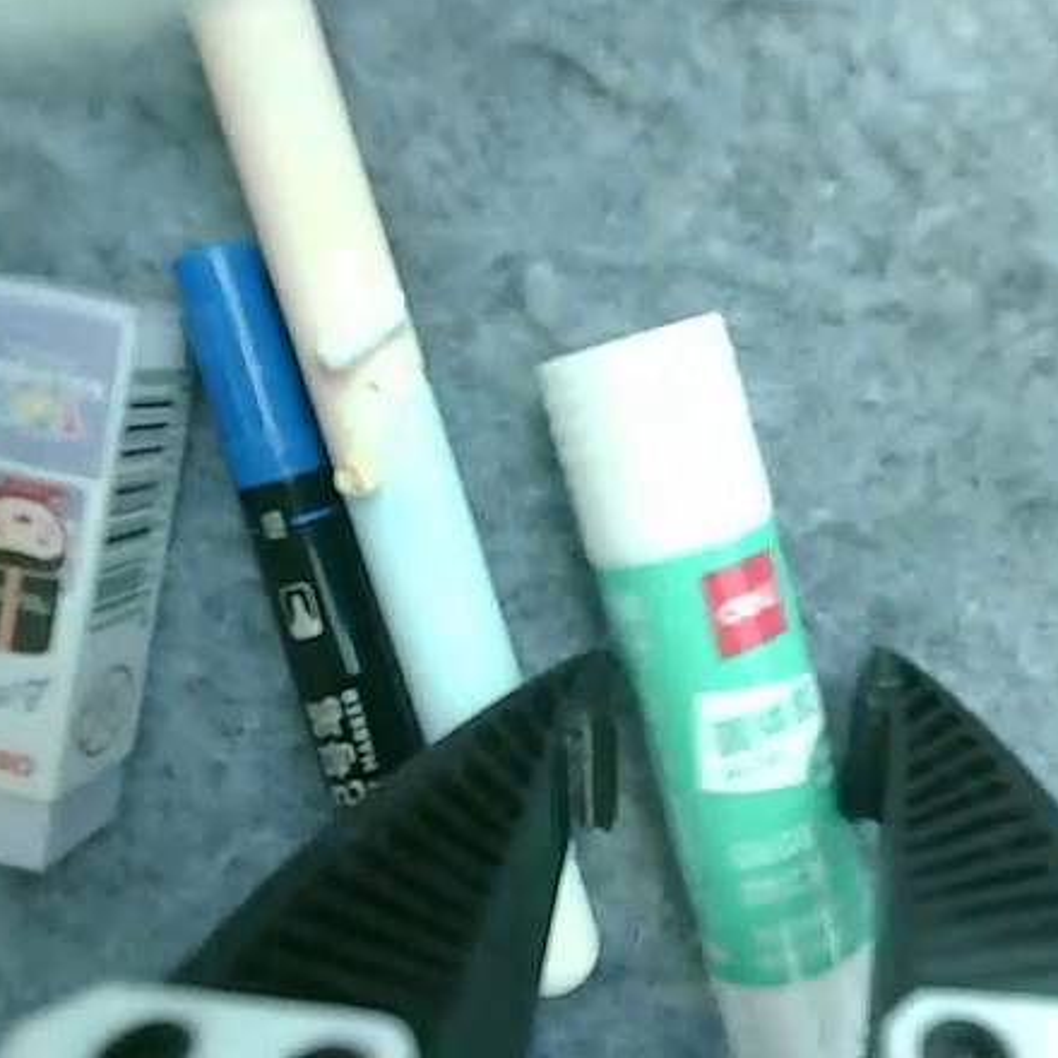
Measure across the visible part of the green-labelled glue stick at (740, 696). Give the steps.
Real size ≈ 1.9 cm
Endpoints: (644, 724), (813, 676)
Size in pixels = √((813 - 644)² + (724 - 676)²) = 176 px
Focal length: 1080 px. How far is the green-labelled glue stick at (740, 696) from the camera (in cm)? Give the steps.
Depth = focal length · real size / size in pixels = 1080 · 1.9 / 176 = 11.7 cm
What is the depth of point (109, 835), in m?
0.130
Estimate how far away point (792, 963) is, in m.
0.117
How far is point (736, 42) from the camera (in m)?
0.116
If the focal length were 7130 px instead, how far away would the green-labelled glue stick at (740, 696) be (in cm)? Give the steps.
Depth = focal length · real size / size in pixels = 7130 · 1.9 / 176 = 77.0 cm
